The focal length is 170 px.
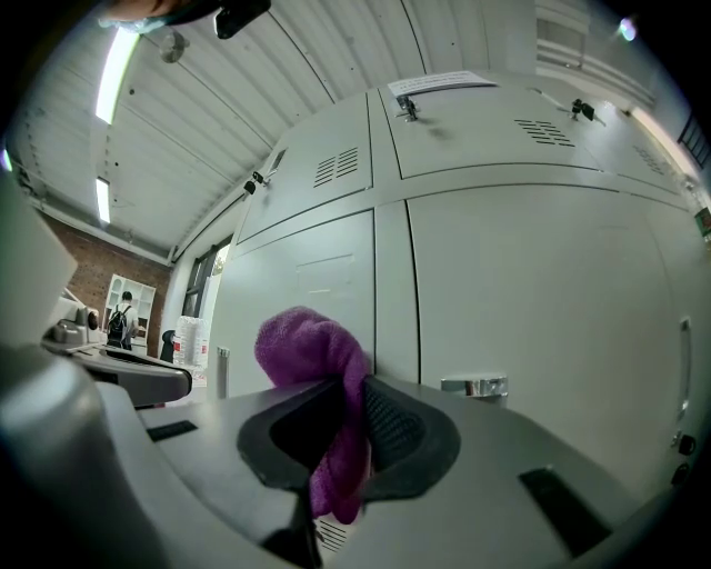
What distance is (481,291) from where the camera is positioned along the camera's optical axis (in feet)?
0.311

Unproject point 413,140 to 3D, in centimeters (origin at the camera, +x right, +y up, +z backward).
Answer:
(7.2, 18.2, -15.8)

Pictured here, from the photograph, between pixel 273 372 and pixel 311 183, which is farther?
pixel 311 183

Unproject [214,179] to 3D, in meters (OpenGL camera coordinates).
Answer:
(-1.626, 1.291, -1.411)

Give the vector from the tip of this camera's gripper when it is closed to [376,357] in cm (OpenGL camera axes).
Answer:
(2.2, 0.6, -0.6)

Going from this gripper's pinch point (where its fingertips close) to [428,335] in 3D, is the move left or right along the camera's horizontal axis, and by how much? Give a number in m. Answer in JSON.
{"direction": "right", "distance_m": 0.055}

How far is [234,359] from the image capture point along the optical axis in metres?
0.181

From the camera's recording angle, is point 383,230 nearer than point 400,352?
No

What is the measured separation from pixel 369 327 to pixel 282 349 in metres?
0.062

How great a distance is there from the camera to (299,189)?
0.222 metres

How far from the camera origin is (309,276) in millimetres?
161

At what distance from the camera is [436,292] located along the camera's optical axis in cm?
10.8

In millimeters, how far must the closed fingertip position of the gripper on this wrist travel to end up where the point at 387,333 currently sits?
38

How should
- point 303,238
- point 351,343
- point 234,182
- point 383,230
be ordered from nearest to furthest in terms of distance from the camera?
point 351,343, point 383,230, point 303,238, point 234,182

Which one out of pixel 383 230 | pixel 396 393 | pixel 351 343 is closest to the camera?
pixel 396 393

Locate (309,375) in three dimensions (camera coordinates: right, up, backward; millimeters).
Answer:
(-29, -55, -100)

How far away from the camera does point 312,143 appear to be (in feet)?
0.871

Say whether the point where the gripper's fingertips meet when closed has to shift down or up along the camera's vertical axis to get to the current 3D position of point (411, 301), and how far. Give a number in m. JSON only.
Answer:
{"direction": "up", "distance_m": 0.045}

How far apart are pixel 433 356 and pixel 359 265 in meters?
0.089

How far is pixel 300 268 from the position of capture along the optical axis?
0.556 ft

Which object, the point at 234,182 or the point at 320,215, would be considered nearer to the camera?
the point at 320,215

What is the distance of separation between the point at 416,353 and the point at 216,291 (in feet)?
8.616

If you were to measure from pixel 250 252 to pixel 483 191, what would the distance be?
294 millimetres

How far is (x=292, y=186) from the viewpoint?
0.236 metres

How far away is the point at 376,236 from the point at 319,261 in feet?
0.196

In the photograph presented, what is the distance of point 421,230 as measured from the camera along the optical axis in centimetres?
12.4

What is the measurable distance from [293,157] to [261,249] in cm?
22.3
